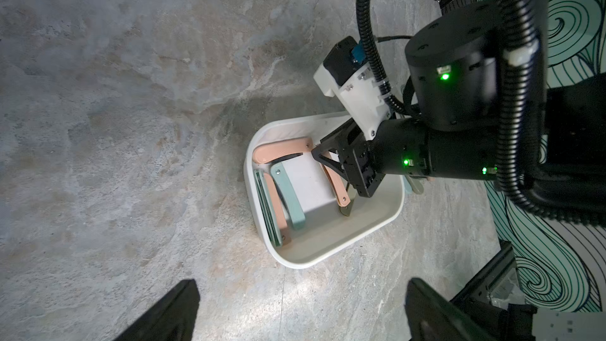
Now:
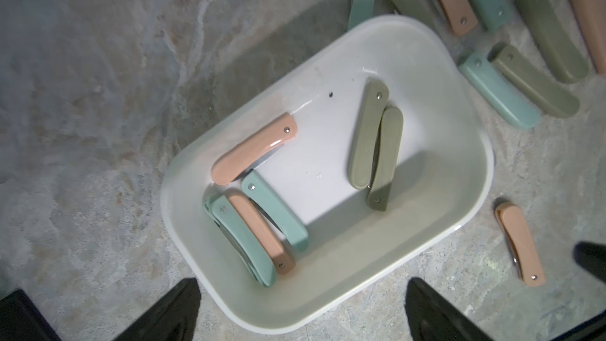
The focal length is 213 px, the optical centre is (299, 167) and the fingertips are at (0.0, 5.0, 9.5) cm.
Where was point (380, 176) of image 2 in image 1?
[349, 194]
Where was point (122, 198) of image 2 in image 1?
[165, 143]
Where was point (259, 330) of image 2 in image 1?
[283, 263]
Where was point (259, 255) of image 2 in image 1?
[276, 220]
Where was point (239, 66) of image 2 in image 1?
[287, 99]
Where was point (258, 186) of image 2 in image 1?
[282, 173]
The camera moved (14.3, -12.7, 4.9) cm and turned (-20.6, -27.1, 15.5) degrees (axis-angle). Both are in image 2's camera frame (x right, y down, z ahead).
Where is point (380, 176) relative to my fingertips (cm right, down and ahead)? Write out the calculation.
Match in image 1: (349, 194)
Lens distortion: small
With the camera's turn undone = (349, 194) rotated by (20.6, 27.1, -15.5) degrees = (480, 76)
Shift in x = 480 − 380 = 100 px
Pixels from centre = 480 − 299 = 181 px
Depth = (focal length × move right − pixels from centre × move ahead) ÷ shift = (213 × 14.3 − 181 × 4.9) ÷ 100 = (3045.9 − 886.9) ÷ 100 = 2159 ÷ 100 = 21.6 cm
Right of the camera = (x − centre x) × depth ÷ focal length = (380 − 299) × 21.6 ÷ 213 = 8.2 cm
Down from the camera = (y − centre y) × depth ÷ focal length = (176 − 167) × 21.6 ÷ 213 = 0.9 cm
Offset = (right, down, depth) − fingertips = (8.2, 0.9, 21.6) − (0.0, 5.0, 9.5) = (8.2, -4.1, 12.1) cm
Would closing now pinch that exact spot? no
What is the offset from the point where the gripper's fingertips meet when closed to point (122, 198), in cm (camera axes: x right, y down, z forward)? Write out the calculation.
Match in image 1: (165, 143)
Lens distortion: small
With the camera's turn undone = (165, 143) rotated by (20.6, 27.1, -15.5) degrees = (264, 92)
Shift in x = 264 − 122 = 142 px
Pixels from centre = 264 − 299 = -35 px
Depth = (focal length × move right − pixels from centre × move ahead) ÷ shift = (213 × 14.3 − (-35) × 4.9) ÷ 142 = (3045.9 − (-171.5)) ÷ 142 = 3217.4 ÷ 142 = 22.7 cm
Right of the camera ≈ -18.9 cm
Down from the camera ≈ 3.1 cm
Offset = (right, down, depth) − fingertips = (-18.9, 3.1, 22.7) − (0.0, 5.0, 9.5) = (-18.9, -1.9, 13.2) cm
Would closing now pinch that exact spot? no
